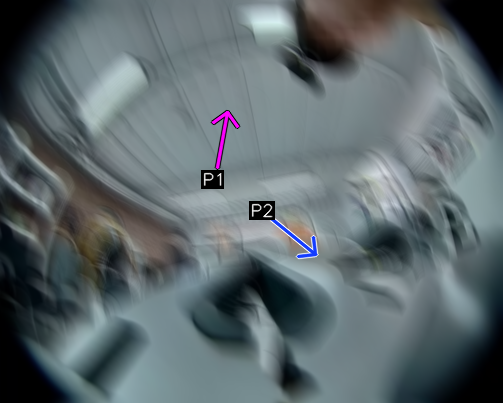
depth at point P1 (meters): 1.3
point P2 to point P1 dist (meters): 1.8
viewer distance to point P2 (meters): 0.1
